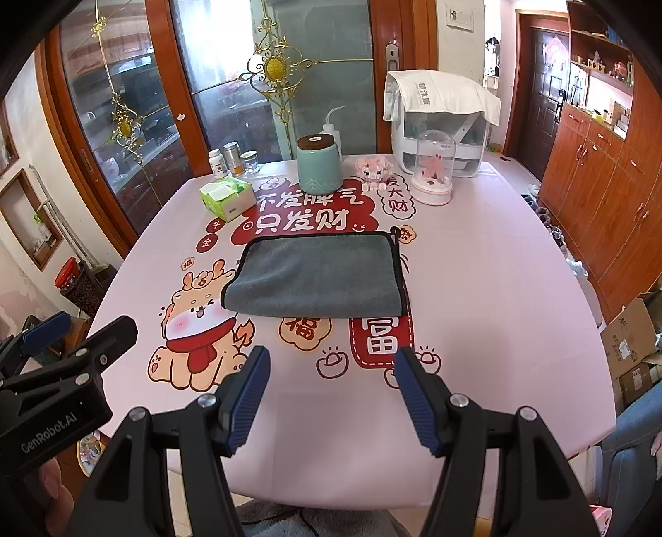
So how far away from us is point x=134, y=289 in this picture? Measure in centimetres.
47.6 centimetres
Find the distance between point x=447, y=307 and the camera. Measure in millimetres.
377 millimetres
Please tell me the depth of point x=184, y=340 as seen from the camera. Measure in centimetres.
38.2 centimetres
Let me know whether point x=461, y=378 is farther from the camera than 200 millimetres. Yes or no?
yes
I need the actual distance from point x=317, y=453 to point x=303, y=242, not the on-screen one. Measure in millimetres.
371 millimetres
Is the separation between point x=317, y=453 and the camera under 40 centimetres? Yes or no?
yes
